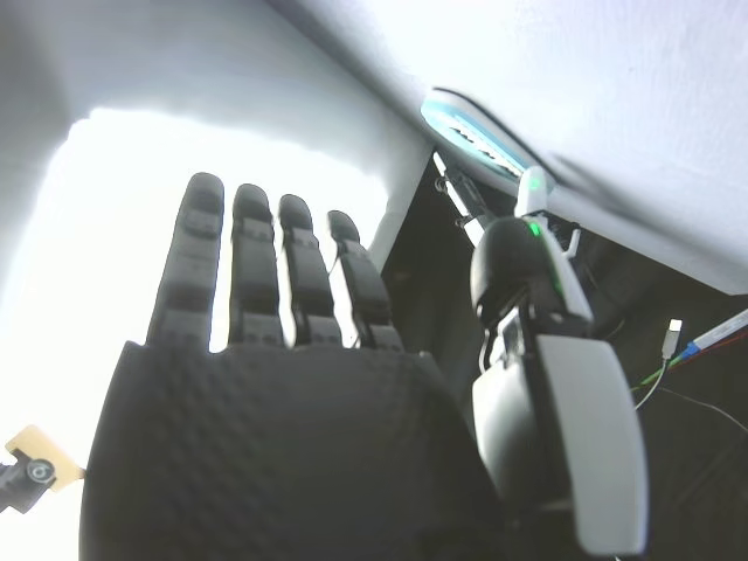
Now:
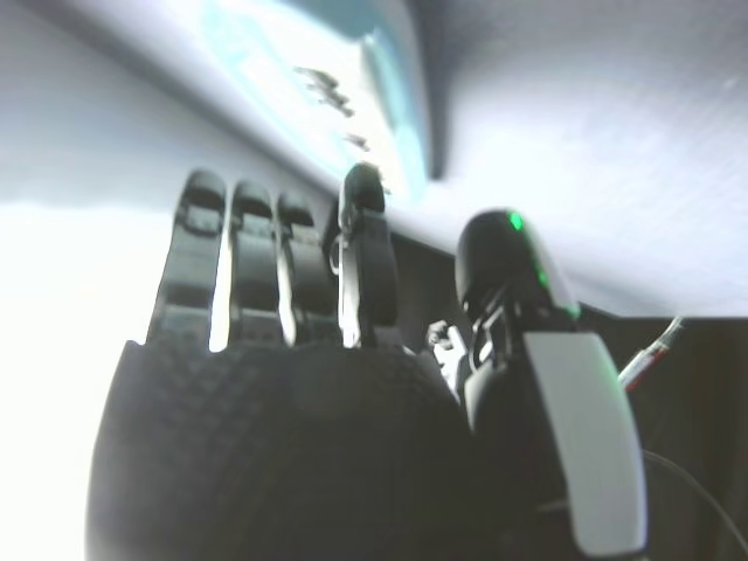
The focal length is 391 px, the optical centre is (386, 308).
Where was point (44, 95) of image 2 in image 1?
[203, 19]
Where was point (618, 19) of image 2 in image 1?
out of view
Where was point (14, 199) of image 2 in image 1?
[173, 108]
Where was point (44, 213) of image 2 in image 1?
[193, 123]
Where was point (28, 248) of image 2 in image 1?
[179, 152]
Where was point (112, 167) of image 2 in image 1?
[247, 89]
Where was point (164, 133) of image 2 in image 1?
[291, 62]
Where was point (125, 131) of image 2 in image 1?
[260, 57]
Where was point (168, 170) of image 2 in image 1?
[291, 97]
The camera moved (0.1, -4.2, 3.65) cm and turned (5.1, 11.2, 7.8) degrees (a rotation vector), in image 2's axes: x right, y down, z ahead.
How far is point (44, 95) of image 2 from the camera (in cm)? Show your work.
Same point in image 1: (203, 19)
Lens distortion: too large to triangulate
Depth ≈ 31.5 cm
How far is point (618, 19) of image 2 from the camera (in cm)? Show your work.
Same point in image 1: out of view, so can't triangulate
Depth ≈ 9.2 cm
